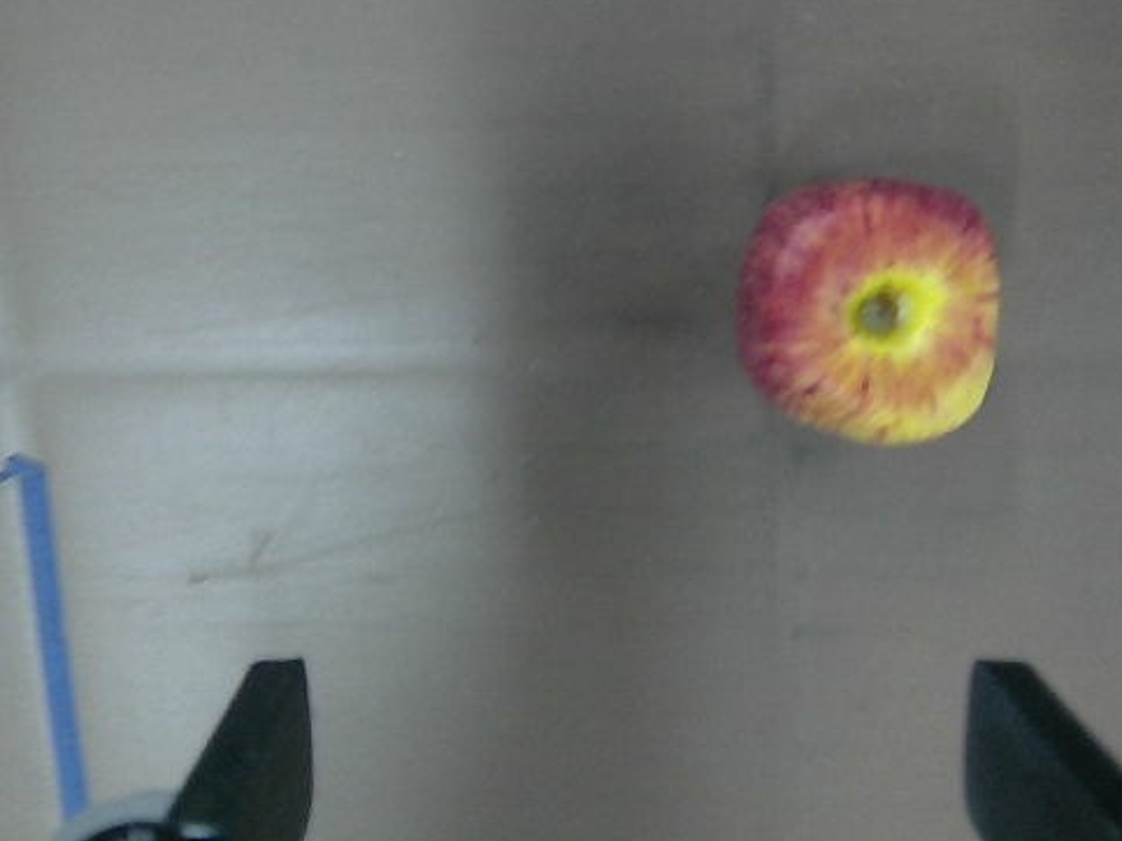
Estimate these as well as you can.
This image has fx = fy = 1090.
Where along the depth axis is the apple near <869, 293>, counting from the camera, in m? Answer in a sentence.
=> The depth of the apple near <869, 293> is 0.269 meters.
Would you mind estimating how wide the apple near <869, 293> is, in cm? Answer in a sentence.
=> Measured across, the apple near <869, 293> comes to 6.4 centimeters.
